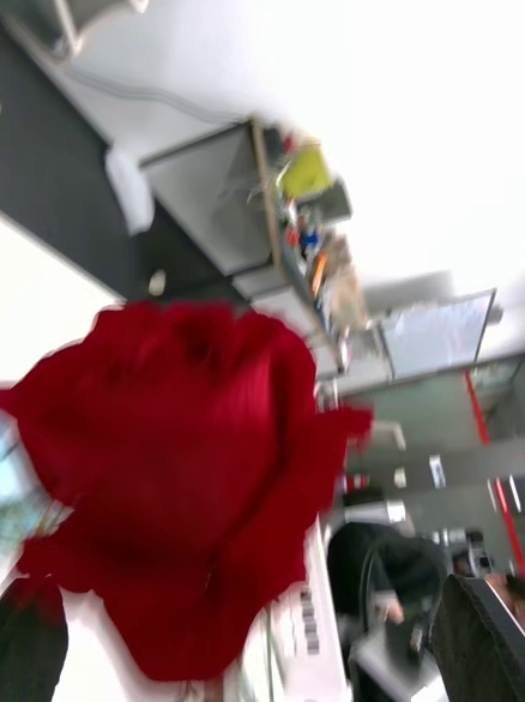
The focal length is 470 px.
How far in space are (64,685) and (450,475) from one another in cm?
552.9

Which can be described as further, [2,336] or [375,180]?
[375,180]

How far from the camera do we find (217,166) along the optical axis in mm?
2377

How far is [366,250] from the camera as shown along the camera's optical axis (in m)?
3.20

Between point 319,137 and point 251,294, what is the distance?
1.66 meters

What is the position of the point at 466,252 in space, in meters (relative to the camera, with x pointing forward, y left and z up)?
(3.329, -1.434, 0.691)

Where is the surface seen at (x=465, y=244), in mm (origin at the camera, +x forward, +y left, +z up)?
(3230, -1383, 728)

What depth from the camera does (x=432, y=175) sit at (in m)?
2.58

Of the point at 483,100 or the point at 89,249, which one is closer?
the point at 89,249

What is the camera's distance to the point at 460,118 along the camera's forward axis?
7.324 ft

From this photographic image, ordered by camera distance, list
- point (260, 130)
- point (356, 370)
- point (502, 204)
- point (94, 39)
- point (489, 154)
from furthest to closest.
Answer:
point (356, 370) > point (502, 204) > point (489, 154) > point (260, 130) > point (94, 39)

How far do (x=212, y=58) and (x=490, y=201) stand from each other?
6.072 ft

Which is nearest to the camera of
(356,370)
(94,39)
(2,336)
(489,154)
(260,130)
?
(2,336)

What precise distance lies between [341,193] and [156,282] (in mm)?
1100

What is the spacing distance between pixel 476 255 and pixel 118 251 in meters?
2.54

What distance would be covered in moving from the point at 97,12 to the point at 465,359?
16.035ft

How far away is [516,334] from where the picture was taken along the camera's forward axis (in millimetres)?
4936

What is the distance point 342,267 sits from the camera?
2.89 meters

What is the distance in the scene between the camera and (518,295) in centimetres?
405.4

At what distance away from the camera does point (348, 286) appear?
2.86 metres

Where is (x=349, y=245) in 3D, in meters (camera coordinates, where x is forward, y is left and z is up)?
(3.123, -0.571, 0.696)

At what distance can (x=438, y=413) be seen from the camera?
18.076 feet
